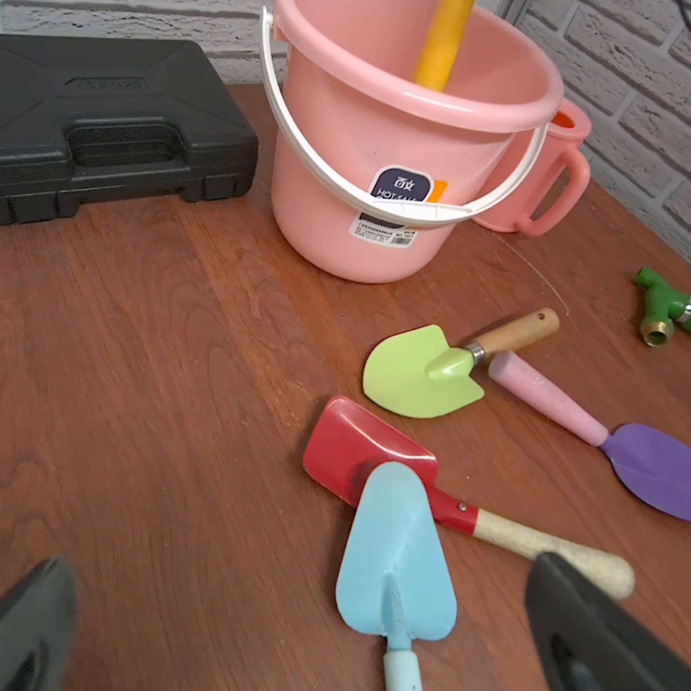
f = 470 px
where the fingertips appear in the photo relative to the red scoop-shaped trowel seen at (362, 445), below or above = below
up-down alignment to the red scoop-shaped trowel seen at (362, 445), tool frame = down 13.6cm
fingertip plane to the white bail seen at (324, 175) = 27.0cm
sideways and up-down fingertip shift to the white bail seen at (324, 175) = right 1.4cm, up 1.2cm
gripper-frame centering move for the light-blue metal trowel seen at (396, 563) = right 5.3cm, down 16.3cm
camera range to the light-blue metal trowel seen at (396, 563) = 27.3cm
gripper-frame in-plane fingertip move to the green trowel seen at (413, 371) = right 8.7cm, down 13.1cm
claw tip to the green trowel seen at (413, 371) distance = 29.7cm
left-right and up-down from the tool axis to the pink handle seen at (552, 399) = right 19.2cm, down 14.2cm
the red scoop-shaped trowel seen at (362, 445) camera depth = 31.6cm
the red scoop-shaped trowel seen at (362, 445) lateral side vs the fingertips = right
